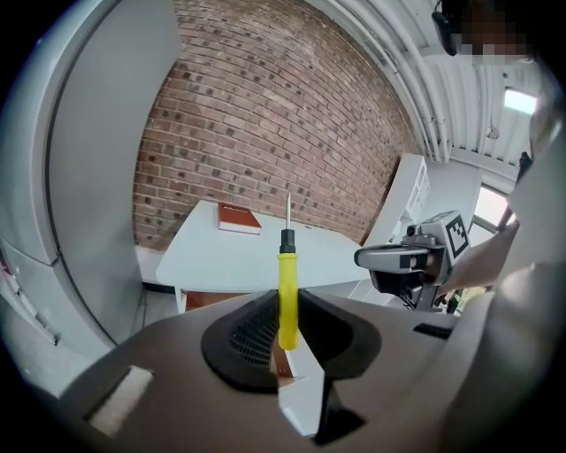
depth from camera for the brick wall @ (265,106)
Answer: about 0.610 m
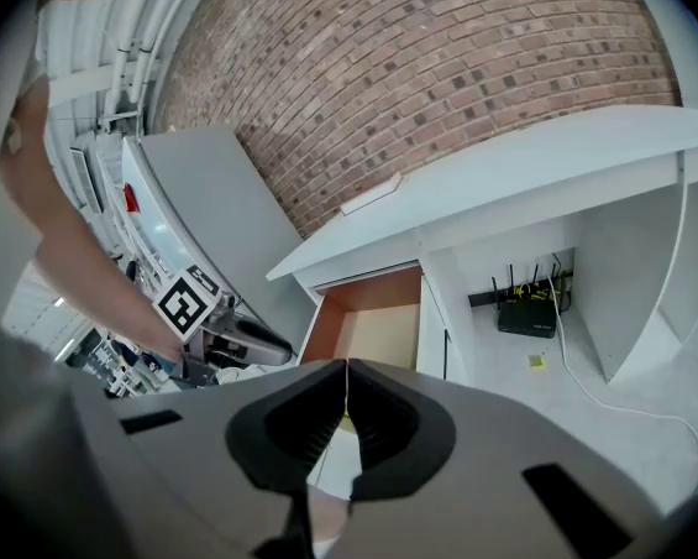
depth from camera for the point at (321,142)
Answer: about 0.721 m
